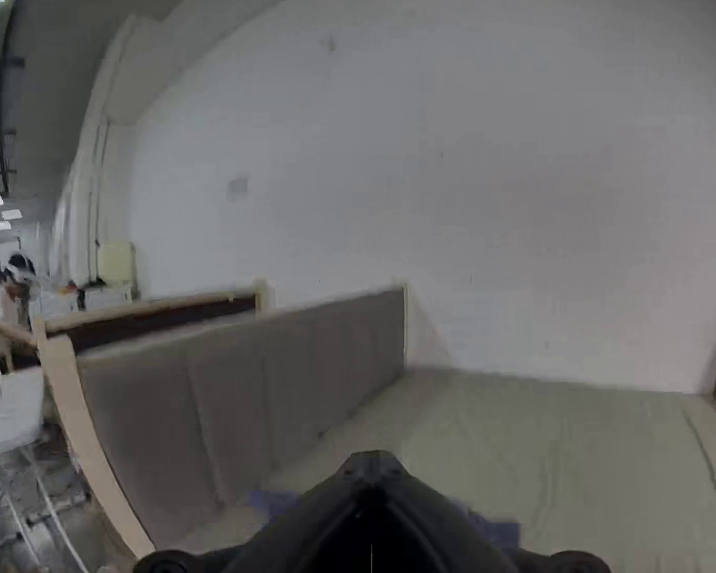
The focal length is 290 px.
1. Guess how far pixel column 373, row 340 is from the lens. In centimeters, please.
95.7 centimeters
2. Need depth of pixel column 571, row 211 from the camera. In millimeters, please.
908 millimeters
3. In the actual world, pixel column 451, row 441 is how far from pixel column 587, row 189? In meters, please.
1.025 meters
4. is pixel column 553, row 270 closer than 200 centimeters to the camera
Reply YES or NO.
YES
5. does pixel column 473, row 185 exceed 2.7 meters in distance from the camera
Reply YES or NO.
NO
